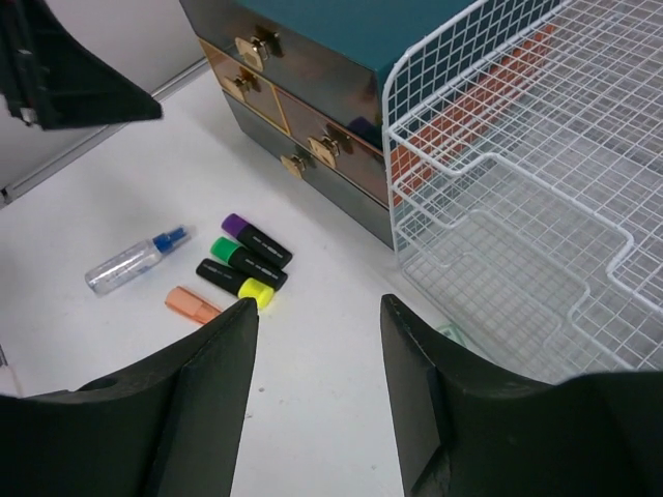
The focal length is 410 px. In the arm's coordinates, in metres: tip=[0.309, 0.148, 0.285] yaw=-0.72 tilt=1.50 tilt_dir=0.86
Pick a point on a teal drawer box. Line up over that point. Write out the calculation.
Teal drawer box: pixel (329, 52)
Going straight down, the gripper lands at: (377, 443)
Gap right in the image ≈ 0.000 m
Gap up in the image ≈ 0.217 m
Image right, in the arm's axes = (cos(yaw), sin(yaw)) = (cos(-0.72), sin(-0.72)) = (0.752, -0.659)
Image up, in the arm's axes = (-sin(yaw), cos(yaw)) = (0.659, 0.752)
Move = gap right × image right + gap up × image up = 0.000 × (0.752, -0.659) + 0.217 × (0.659, 0.752) = (0.143, 0.163) m
New position = tip + move = (0.309, 0.148) + (0.143, 0.163) = (0.452, 0.311) m
Distance to move = √(0.143² + 0.163²) = 0.217 m
Already lined up (within 0.02 m)? 0.217 ≥ 0.02, so no
